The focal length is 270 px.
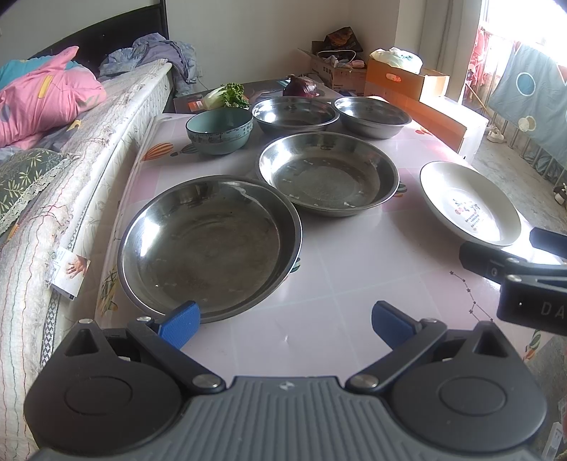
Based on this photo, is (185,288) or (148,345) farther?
(185,288)

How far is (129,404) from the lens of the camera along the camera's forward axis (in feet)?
0.144

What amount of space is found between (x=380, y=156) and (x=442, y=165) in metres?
0.118

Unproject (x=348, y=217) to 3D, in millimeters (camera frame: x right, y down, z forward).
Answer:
(82, -17, 332)

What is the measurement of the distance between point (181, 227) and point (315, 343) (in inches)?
8.07

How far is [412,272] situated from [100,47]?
6.781 feet

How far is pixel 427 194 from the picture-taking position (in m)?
0.316

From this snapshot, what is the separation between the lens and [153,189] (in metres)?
0.378

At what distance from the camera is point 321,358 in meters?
0.211

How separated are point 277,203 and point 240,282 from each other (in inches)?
3.88

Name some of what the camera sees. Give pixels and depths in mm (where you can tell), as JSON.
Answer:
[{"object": "pink table", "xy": [340, 283], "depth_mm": 265}, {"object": "pink quilt", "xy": [44, 101]}, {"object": "red onion", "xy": [300, 87], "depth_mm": 681}, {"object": "teal bowl", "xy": [218, 130]}, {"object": "white printed plate", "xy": [469, 200], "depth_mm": 350}]

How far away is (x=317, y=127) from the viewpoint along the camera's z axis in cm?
42.9

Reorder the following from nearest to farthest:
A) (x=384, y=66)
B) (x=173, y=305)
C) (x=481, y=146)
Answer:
(x=173, y=305), (x=384, y=66), (x=481, y=146)

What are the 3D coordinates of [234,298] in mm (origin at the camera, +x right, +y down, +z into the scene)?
(-47, 65, 245)

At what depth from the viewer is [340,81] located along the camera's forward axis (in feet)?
5.179

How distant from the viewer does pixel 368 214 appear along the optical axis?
33.6 cm

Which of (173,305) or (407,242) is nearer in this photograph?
(173,305)

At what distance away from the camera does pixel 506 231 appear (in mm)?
295
